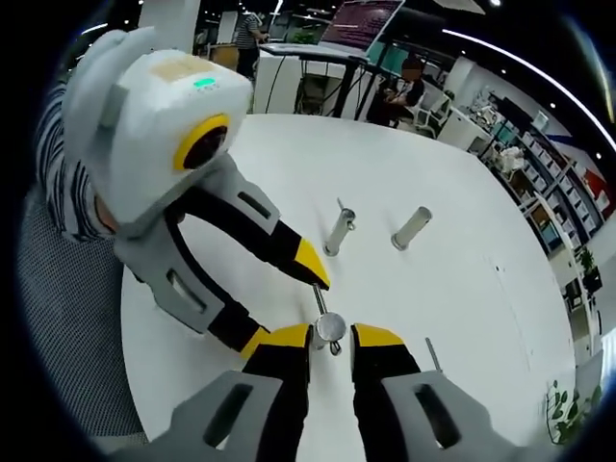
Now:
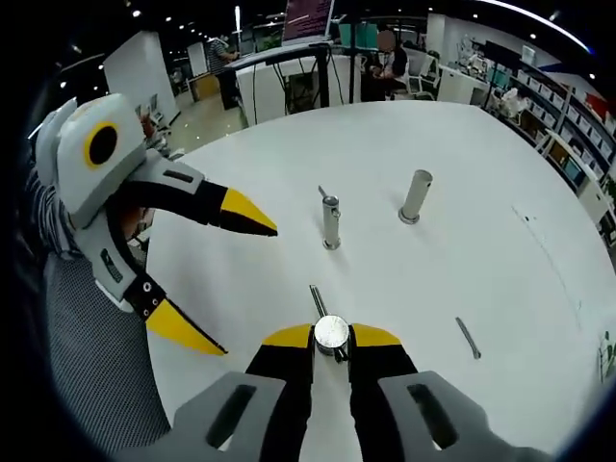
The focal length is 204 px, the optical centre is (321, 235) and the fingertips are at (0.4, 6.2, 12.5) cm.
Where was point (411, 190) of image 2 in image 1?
[409, 221]
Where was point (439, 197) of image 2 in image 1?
[430, 233]
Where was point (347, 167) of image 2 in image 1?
[355, 184]
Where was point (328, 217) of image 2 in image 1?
[341, 227]
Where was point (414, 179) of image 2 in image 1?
[415, 213]
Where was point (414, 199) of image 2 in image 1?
[409, 230]
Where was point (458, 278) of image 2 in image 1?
[432, 305]
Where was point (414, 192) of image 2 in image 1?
[411, 224]
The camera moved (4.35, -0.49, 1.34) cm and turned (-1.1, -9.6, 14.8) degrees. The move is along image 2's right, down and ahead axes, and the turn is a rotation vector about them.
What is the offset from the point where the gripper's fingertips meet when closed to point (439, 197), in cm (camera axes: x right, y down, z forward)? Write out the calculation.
In image 1: (430, 233)
Lens distortion: too large to triangulate
Depth by eye ≈ 24.8 cm
Right of the camera ≈ 16.6 cm
Down from the camera ≈ -5.2 cm
From the fingertips = (right, down, depth) - fingertips = (16.6, -5.2, 24.8) - (0.4, 6.2, 12.5) = (16.2, -11.4, 12.3) cm
Between the fingers? no
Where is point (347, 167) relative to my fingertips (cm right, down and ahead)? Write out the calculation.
In image 1: (355, 184)
Lens distortion: small
Corrected for the turn = (355, 184) rotated by (1.1, 9.6, -14.8) degrees = (376, 166)
Disparity in x = 376 - 347 = 29 px
Pixels from centre = 376 - 321 = 55 px
Depth = (focal length * move right - pixels from centre * move ahead) / disparity = (204 * 4.35 - 55 * 1.34) / 29 = (887.4 - 73.7) / 29 = 813.7 / 29 = 28.1 cm
Right of the camera ≈ 3.8 cm
Down from the camera ≈ -9.7 cm
From the fingertips = (right, down, depth) - fingertips = (3.8, -9.7, 28.1) - (0.4, 6.2, 12.5) = (3.4, -15.9, 15.6) cm
Between the fingers? no
